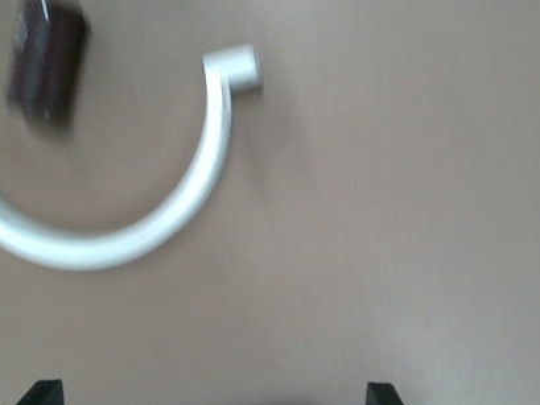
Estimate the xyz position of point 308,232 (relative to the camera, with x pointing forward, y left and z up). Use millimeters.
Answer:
(284, -21, -17)

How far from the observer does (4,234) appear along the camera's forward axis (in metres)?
0.27

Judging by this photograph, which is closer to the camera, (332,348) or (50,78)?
(50,78)

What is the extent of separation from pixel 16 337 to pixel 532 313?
29.7 centimetres

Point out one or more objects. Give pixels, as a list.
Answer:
- white plastic half-ring clip (85, 243)

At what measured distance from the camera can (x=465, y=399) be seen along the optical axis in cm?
28.8

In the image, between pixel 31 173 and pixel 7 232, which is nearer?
pixel 7 232

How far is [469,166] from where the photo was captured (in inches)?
10.85

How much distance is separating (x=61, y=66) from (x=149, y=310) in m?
0.14

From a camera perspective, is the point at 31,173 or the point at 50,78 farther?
the point at 31,173

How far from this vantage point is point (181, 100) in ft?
0.92

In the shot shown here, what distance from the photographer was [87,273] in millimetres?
293

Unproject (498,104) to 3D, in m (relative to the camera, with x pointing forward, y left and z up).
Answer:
(0.272, -0.118, 0.051)

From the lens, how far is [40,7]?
0.839 feet

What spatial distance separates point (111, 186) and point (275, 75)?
110 mm

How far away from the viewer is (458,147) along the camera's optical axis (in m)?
0.28

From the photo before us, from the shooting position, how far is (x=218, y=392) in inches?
11.61

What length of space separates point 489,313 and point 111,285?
0.697 feet
